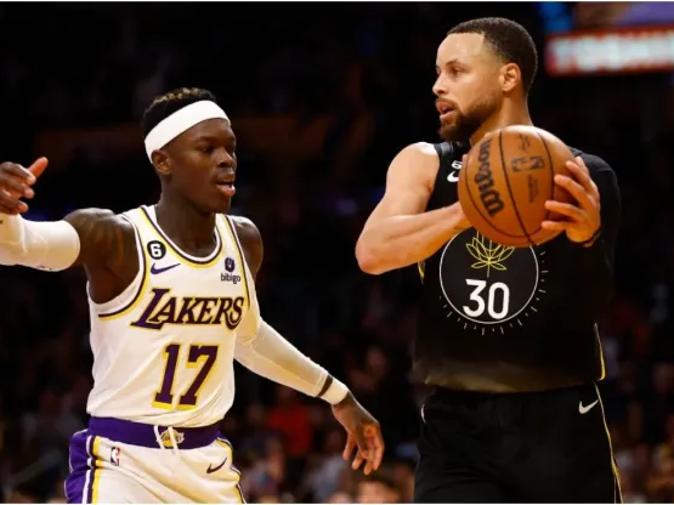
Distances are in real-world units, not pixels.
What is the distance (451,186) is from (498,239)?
0.50m

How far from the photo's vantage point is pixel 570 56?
14.6m

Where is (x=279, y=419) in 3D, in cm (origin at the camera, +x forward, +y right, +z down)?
(989, -48, 142)

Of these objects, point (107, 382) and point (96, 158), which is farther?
point (96, 158)

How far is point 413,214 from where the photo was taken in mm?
3822

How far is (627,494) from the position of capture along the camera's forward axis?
8.82m

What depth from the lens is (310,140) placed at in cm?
1240

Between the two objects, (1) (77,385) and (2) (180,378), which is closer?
(2) (180,378)

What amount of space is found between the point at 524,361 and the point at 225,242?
145 cm

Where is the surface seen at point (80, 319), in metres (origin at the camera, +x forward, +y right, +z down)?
(11.36, -2.48, 0.65)

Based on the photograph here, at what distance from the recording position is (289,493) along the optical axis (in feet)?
29.3

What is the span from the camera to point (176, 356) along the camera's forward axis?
440 cm

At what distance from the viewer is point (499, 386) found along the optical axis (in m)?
3.79

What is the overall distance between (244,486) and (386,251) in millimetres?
5592

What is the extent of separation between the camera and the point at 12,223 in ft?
12.7

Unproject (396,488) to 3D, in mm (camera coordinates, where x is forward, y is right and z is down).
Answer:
(7664, 392, 1557)

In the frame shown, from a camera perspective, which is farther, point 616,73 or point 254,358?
point 616,73

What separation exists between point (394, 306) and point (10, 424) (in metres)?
3.69

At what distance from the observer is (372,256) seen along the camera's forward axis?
146 inches

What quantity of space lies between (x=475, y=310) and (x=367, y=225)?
462mm

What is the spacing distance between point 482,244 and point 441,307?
257 millimetres

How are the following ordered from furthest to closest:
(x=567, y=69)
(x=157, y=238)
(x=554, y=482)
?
(x=567, y=69), (x=157, y=238), (x=554, y=482)

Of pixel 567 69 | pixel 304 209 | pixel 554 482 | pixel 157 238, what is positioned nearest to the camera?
pixel 554 482
